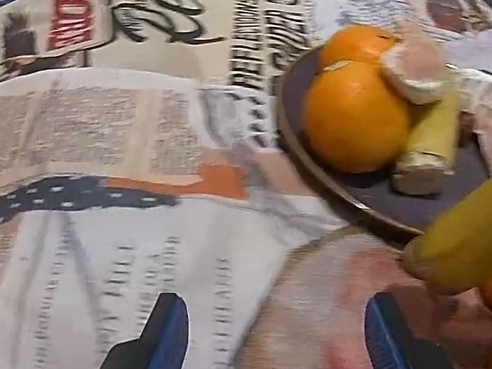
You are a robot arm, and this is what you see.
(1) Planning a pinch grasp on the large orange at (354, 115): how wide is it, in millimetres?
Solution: ~57 mm
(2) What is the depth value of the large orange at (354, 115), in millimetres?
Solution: ~226 mm
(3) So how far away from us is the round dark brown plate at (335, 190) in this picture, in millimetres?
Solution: ~233 mm
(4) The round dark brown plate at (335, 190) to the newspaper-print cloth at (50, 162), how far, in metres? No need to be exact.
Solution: ~0.16 m
